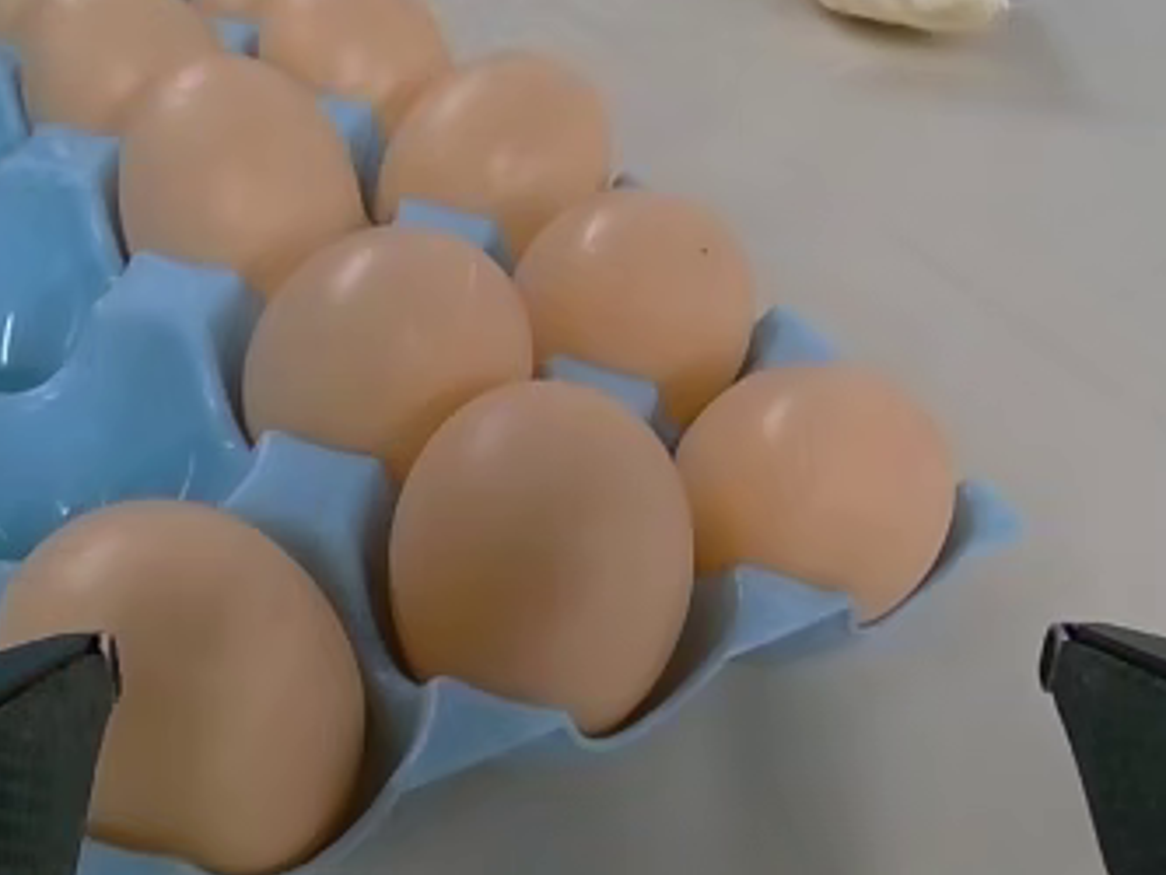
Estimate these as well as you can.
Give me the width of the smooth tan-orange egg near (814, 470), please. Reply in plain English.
I'd put it at 40 mm.
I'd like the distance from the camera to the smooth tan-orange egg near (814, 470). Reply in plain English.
That's 197 mm.
